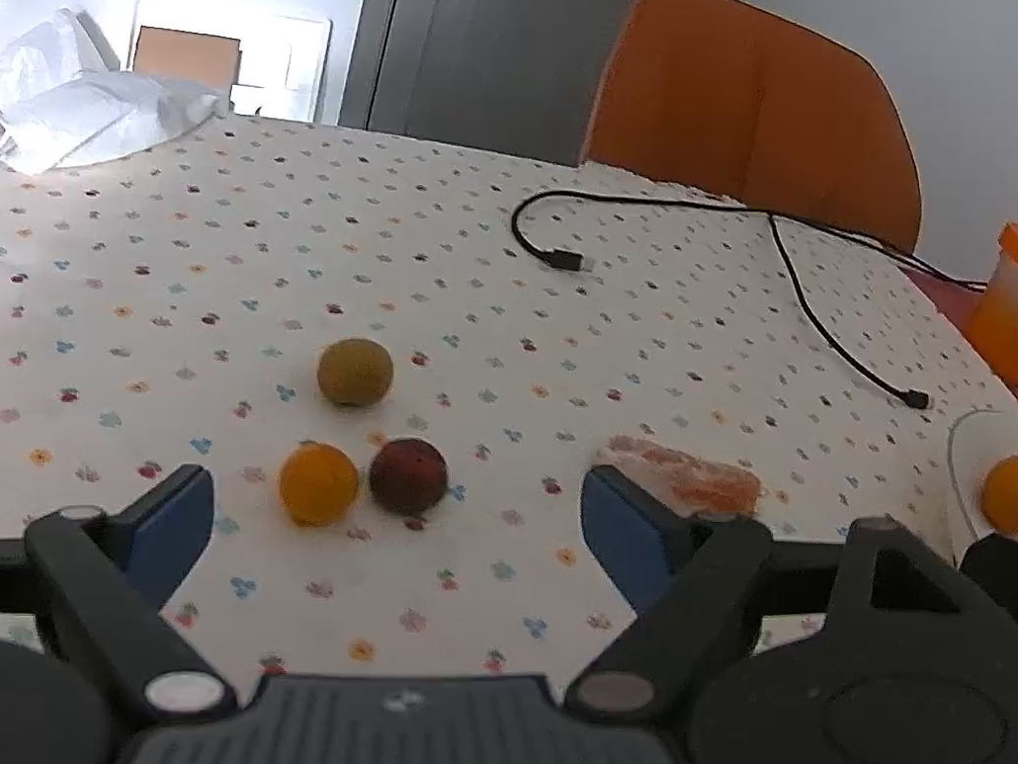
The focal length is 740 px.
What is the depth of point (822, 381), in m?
0.378
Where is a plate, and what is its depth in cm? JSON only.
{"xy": [983, 438], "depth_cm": 30.2}
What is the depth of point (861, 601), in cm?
6.8
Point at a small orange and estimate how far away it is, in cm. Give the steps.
Pixel: (319, 482)
Opposite edges: (288, 512), (345, 455)
Span in pixels = sqrt((345 - 288)**2 + (512 - 455)**2) = 81 px
Real span ~ 2.6 cm
Depth = focal length * real span / span in pixels = 740 * 2.6 / 81 = 23.8 cm
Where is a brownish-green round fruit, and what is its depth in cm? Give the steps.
Pixel: (358, 367)
Opposite edges: (317, 372), (392, 372)
Span in pixels = 392 - 317 = 75 px
Real span ~ 2.8 cm
Depth = focal length * real span / span in pixels = 740 * 2.8 / 75 = 27.6 cm
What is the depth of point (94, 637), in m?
0.066
